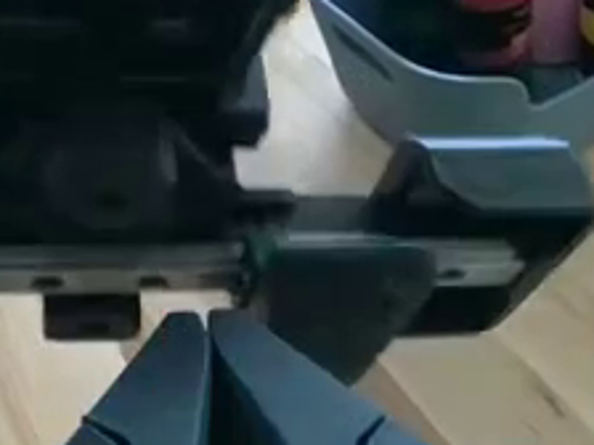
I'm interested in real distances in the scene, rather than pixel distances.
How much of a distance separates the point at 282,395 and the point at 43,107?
0.09 meters

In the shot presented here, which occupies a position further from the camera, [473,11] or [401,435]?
[473,11]

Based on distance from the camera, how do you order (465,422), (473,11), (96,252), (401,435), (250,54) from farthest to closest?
(473,11) → (465,422) → (96,252) → (250,54) → (401,435)

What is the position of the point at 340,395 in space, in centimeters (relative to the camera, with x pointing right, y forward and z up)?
(0.4, 8.2, -1.6)

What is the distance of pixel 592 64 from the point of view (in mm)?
415

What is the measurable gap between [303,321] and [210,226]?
26 mm

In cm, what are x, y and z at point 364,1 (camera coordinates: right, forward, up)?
(3.1, 42.8, 10.8)

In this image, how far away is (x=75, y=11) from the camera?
116mm

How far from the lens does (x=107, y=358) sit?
0.38 m

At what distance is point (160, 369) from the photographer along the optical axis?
0.09 metres

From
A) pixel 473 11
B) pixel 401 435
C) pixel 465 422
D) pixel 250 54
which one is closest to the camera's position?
pixel 401 435

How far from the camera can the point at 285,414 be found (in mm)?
77

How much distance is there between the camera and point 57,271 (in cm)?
15.7

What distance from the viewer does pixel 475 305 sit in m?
0.20

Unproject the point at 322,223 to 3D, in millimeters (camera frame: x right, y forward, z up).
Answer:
(4, 168, 0)

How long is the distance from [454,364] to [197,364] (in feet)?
0.91

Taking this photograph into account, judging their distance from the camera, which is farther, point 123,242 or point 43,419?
point 43,419

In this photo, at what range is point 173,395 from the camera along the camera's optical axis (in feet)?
0.26

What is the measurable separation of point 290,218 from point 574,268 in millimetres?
234

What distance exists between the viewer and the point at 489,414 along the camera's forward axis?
0.34m

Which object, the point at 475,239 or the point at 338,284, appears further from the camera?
the point at 475,239

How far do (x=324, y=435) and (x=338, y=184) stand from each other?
354mm
